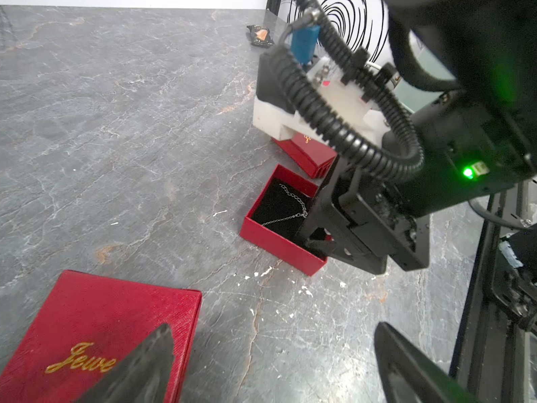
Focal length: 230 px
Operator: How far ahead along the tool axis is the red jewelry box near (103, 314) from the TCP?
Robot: 2.8 centimetres in the pointing direction.
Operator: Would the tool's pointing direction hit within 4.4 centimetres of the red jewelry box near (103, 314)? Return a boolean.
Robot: False
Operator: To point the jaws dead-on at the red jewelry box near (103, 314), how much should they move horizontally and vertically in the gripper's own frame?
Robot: Move the gripper 9.9 centimetres to the left and 2.6 centimetres down.
